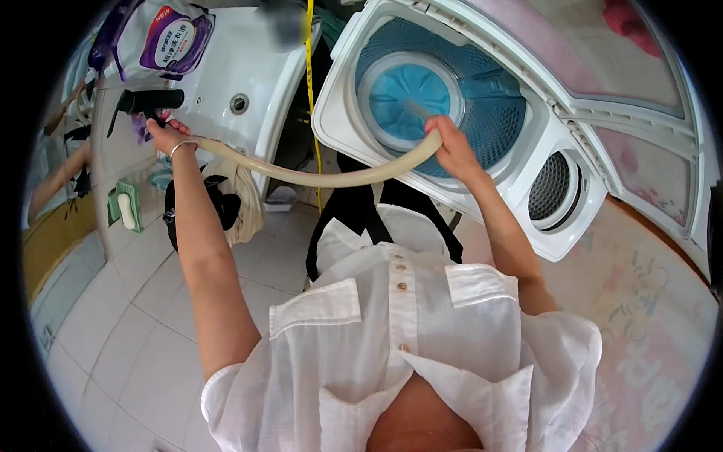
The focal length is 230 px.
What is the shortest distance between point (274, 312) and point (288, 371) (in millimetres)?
89

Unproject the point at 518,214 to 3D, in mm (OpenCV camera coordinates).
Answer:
(361, -59, 495)

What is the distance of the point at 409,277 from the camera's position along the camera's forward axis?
0.795 feet

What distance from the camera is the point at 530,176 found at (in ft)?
1.39

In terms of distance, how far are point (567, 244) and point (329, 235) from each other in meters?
0.69

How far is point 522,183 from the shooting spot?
0.44m

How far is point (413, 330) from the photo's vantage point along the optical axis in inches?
7.92

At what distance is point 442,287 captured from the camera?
23.6 centimetres

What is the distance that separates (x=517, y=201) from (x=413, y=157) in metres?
0.30

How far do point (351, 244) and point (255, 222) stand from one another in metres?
0.24

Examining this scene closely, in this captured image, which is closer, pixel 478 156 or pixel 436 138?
pixel 436 138

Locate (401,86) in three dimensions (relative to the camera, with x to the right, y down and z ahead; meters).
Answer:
(0.105, -0.585, 0.752)

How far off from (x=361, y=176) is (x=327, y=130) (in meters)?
0.11

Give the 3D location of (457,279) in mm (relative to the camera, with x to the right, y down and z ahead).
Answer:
(84, 41, 222)

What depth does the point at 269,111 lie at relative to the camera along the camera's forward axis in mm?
394

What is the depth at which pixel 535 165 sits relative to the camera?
0.41 metres

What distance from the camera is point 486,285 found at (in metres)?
0.21

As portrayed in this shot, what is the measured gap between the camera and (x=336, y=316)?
0.705 feet

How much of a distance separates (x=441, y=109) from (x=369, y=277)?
0.83 metres
